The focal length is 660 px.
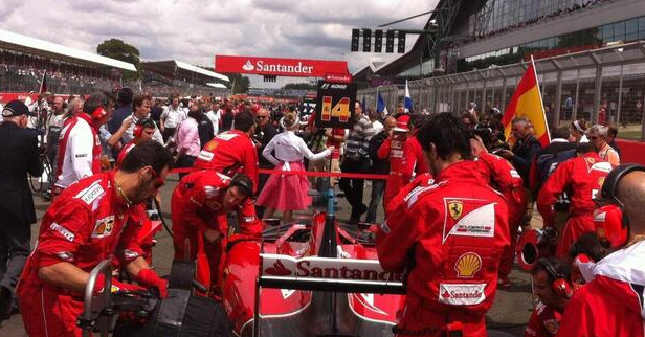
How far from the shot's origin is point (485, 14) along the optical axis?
54.7 meters

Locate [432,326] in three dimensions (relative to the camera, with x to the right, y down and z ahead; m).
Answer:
(0.46, 0.66, 2.76)

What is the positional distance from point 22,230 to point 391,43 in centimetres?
2941

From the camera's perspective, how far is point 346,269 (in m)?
3.14

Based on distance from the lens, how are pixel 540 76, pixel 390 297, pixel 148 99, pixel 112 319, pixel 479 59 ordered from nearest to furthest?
pixel 112 319 < pixel 390 297 < pixel 148 99 < pixel 540 76 < pixel 479 59

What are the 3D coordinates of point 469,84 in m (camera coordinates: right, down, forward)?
(4.37, -2.50, 19.83)

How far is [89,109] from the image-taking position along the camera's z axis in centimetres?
616

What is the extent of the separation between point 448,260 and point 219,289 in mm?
2862

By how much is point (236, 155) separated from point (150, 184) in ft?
8.41

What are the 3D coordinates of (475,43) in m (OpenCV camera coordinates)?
(12.22, -9.97, 53.27)

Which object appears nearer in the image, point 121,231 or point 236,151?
point 121,231

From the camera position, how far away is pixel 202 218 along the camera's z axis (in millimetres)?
5378

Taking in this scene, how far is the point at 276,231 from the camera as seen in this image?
585 cm

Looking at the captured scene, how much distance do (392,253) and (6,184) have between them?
3.92 meters

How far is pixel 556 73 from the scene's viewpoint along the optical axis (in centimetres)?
1324

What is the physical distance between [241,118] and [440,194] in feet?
11.5

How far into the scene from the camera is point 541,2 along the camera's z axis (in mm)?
43864

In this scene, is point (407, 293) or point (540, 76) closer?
point (407, 293)

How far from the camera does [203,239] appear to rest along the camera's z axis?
5.46 meters

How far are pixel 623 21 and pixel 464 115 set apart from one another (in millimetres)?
25700

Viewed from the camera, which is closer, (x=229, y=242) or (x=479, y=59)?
(x=229, y=242)

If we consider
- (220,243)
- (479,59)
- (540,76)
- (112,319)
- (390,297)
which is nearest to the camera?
(112,319)

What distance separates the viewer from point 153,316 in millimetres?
2586
